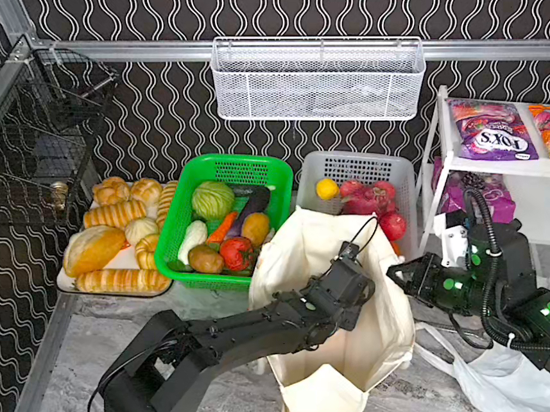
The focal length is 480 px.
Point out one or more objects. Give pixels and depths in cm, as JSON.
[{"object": "purple Fox's candy bag", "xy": [485, 130], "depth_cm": 80.6}, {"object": "purple eggplant", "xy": [258, 195], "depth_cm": 117.5}, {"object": "large round bread loaf", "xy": [86, 249], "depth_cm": 104.4}, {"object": "yellow lemon", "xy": [327, 189], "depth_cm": 118.2}, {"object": "green cabbage", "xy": [210, 199], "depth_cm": 110.0}, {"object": "white daikon radish", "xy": [196, 233], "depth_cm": 107.9}]
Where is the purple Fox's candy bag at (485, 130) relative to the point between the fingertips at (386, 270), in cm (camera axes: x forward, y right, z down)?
4.8, 17.5, -23.3
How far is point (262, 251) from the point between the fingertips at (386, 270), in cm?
20.0
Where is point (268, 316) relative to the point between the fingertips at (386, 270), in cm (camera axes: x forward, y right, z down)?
-14.1, -17.7, 5.2
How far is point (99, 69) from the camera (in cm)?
100.2
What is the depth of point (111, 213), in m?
1.127
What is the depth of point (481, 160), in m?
0.808
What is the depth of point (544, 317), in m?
0.534
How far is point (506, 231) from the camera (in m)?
0.578
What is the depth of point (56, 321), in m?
1.056
